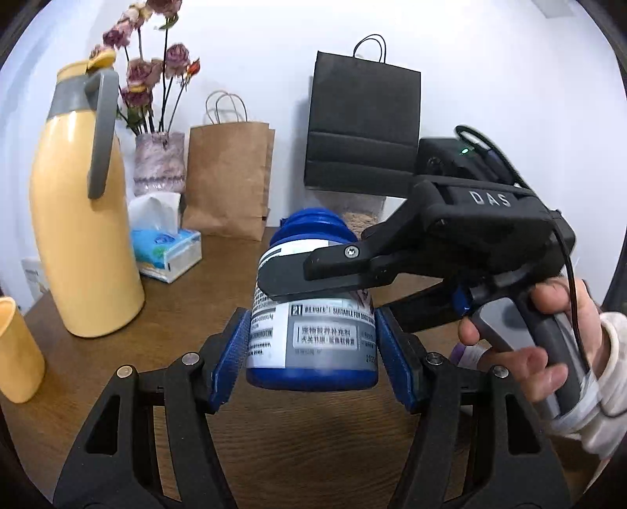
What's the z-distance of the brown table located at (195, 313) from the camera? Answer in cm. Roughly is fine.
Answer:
Roughly 27cm.
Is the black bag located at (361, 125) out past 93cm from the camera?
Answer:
Nope.
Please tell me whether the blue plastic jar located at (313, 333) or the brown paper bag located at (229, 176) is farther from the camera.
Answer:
The brown paper bag is deeper.
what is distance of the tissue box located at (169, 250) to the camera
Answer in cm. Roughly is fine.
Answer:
Close to 31cm.
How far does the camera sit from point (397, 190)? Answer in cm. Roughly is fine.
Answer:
The depth is 52cm.
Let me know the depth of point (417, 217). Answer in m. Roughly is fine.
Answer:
That's 0.07m.
